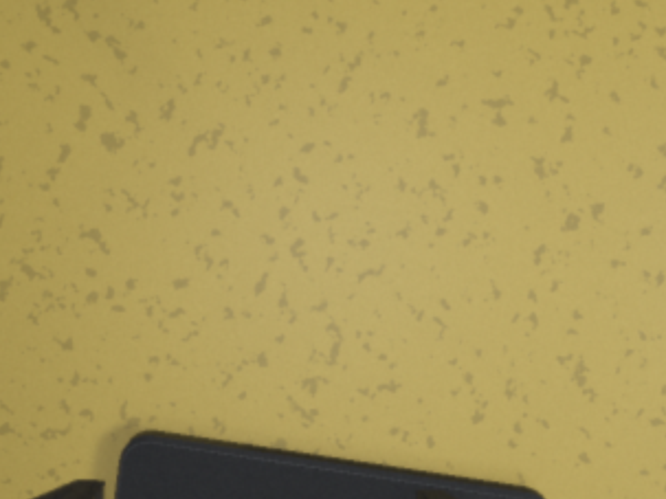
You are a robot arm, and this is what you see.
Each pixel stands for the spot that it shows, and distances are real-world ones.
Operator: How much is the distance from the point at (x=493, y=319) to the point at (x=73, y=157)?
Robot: The point at (x=493, y=319) and the point at (x=73, y=157) sit about 15.6 centimetres from each other.
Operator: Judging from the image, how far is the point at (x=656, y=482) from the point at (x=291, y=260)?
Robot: The distance from the point at (x=656, y=482) to the point at (x=291, y=260) is 14.5 centimetres.
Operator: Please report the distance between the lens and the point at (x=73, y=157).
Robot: The depth of the point at (x=73, y=157) is 24.9 centimetres.
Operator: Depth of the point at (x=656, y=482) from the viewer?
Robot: In this image, the depth of the point at (x=656, y=482) is roughly 26.5 centimetres.
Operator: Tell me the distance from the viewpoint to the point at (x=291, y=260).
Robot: Looking through the camera, the point at (x=291, y=260) is about 25.4 centimetres away.
